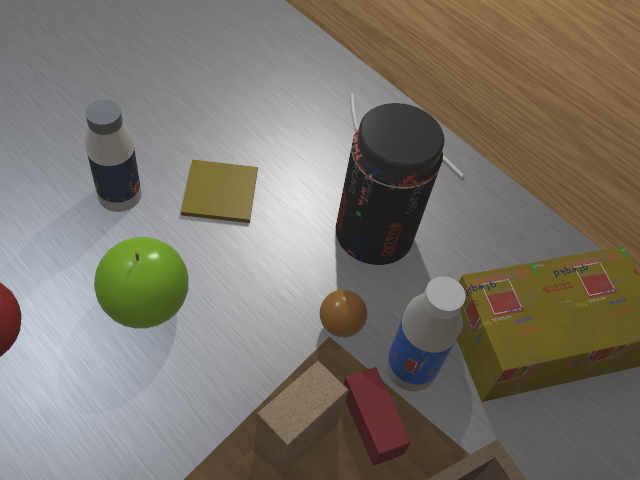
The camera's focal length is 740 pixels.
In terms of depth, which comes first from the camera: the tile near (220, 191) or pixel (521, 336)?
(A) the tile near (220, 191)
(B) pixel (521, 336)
B
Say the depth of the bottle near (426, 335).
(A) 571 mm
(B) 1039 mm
A
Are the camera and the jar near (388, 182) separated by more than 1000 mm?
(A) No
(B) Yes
A
